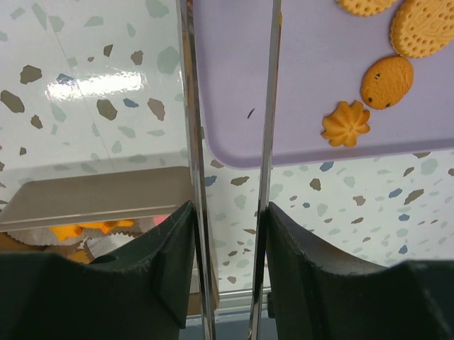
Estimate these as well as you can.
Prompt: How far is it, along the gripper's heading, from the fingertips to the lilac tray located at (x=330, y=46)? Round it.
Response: Approx. 12 centimetres.

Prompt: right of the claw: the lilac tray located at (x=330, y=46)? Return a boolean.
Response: True

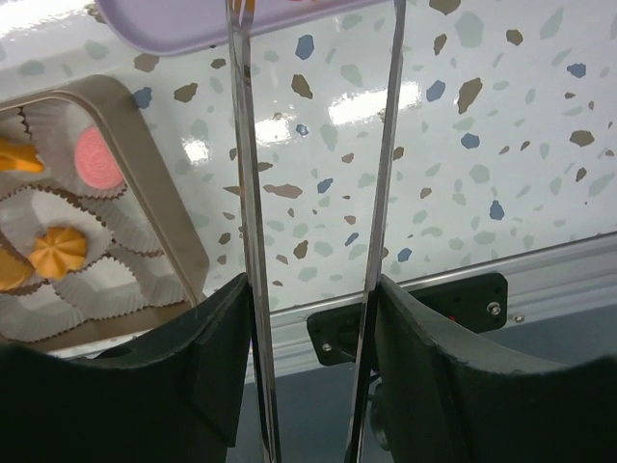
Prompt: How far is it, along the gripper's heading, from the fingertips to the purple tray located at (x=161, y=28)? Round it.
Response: Approx. 18 centimetres.

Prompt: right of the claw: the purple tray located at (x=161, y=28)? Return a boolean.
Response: False

